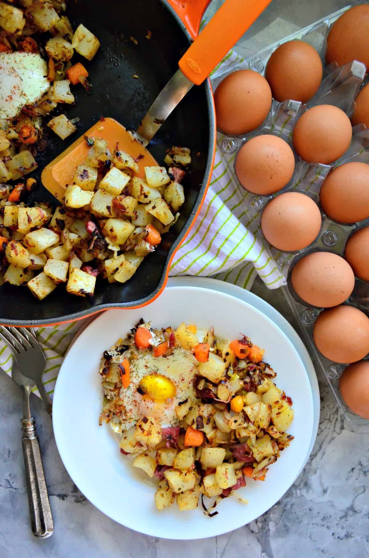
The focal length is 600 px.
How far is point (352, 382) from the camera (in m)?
0.487
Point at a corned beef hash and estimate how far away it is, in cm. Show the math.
Position in the image: (193, 412)
Edges: (113, 346), (267, 468)
Span in pixels = √((267 - 113)² + (468 - 346)²) = 196 px
True span ≈ 16.2 cm
Distance = focal length · true span / span in pixels = 600 · 16.2 / 196 = 49.6 cm
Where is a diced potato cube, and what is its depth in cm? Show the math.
Position in the image: (85, 42)
Edges: (77, 26), (92, 57)
Span in pixels = √((92 - 77)² + (57 - 26)²) = 34 px
True span ≈ 2.7 cm
Distance = focal length · true span / span in pixels = 600 · 2.7 / 34 = 47.6 cm
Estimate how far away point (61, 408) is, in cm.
48.8
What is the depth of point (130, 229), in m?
0.459
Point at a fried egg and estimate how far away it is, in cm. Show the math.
Position in the image: (153, 386)
Edges: (110, 422), (192, 355)
Span in pixels = √((192 - 110)² + (422 - 355)²) = 106 px
True span ≈ 8.8 cm
Distance = focal length · true span / span in pixels = 600 · 8.8 / 106 = 49.8 cm
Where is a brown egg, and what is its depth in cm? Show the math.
Position in the image: (242, 102)
Edges: (228, 133), (255, 71)
Span in pixels = √((255 - 228)² + (133 - 71)²) = 68 px
True span ≈ 5.1 cm
Distance = focal length · true span / span in pixels = 600 · 5.1 / 68 = 45.0 cm
